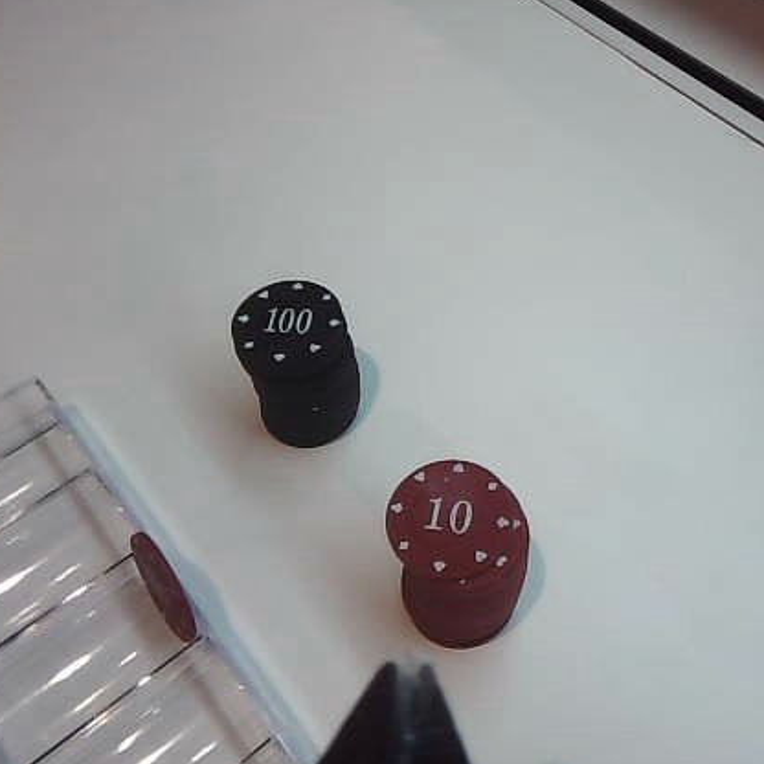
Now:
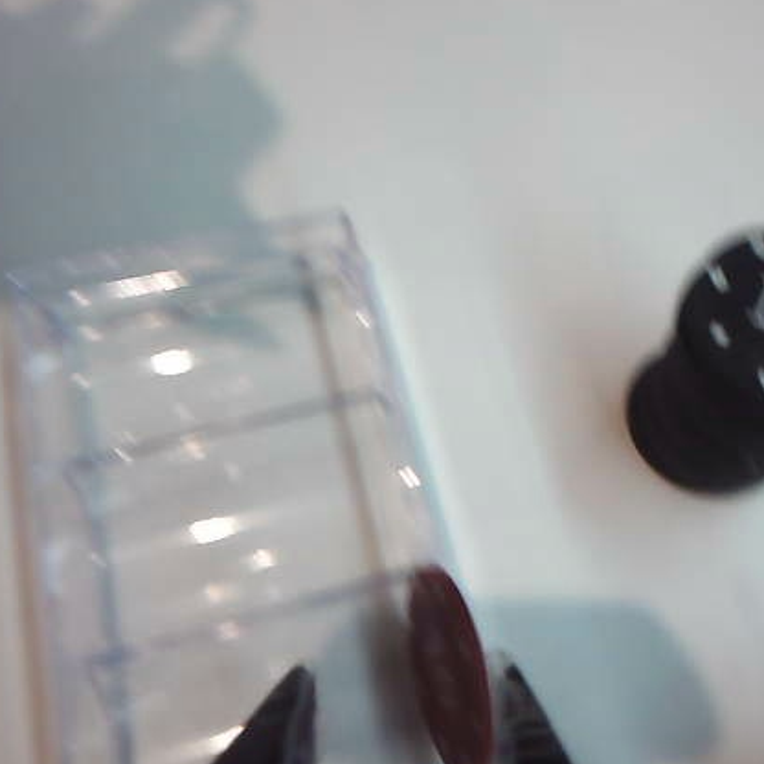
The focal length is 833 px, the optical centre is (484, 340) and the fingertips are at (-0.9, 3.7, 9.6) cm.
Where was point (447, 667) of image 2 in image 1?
[157, 581]
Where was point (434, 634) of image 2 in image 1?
[146, 567]
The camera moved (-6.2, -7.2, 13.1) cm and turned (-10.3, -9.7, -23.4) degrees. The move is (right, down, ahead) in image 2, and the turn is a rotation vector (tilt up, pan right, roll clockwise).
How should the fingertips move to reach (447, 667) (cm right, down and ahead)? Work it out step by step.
In image 1: (157, 581)
Lens distortion: small
Without the rotation = (157, 581) rotated by (10.3, 9.7, 23.4) degrees = (279, 311)
Parallax in y = 311 - 667 = -356 px
Pixels from centre = 311 - 340 = -29 px
Depth = (focal length * move down - pixels from centre * move ahead) / parallax = (833 * (-7.2) - (-29) * 13.1) / (-356) = (-5997.6 - (-379.9)) / (-356) = -5617.7 / (-356) = 15.8 cm
Right of the camera = (x - centre x) * depth / focal length = (447 - 484) * 15.8 / 833 = -0.7 cm
Down from the camera = (y - centre y) * depth / focal length = (667 - 340) * 15.8 / 833 = 6.2 cm
Offset = (right, down, depth) - fingertips = (-0.7, 6.2, 15.8) - (-0.9, 3.7, 9.6) = (0.2, 2.5, 6.2) cm
If I closed now, would that point be between the fingertips? no
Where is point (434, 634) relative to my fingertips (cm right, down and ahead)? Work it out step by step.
In image 1: (146, 567)
Lens distortion: small
Without the rotation = (146, 567) rotated by (10.3, 9.7, 23.4) degrees = (275, 295)
Parallax in y = 295 - 634 = -339 px
Pixels from centre = 295 - 340 = -45 px
Depth = (focal length * move down - pixels from centre * move ahead) / parallax = (833 * (-7.2) - (-45) * 13.1) / (-339) = (-5997.6 - (-589.5)) / (-339) = -5408.1 / (-339) = 16.0 cm
Right of the camera = (x - centre x) * depth / focal length = (434 - 484) * 16.0 / 833 = -1.0 cm
Down from the camera = (y - centre y) * depth / focal length = (634 - 340) * 16.0 / 833 = 5.6 cm
Offset = (right, down, depth) - fingertips = (-1.0, 5.6, 16.0) - (-0.9, 3.7, 9.6) = (-0.1, 1.9, 6.4) cm
If I closed now, would that point be between the fingertips? no
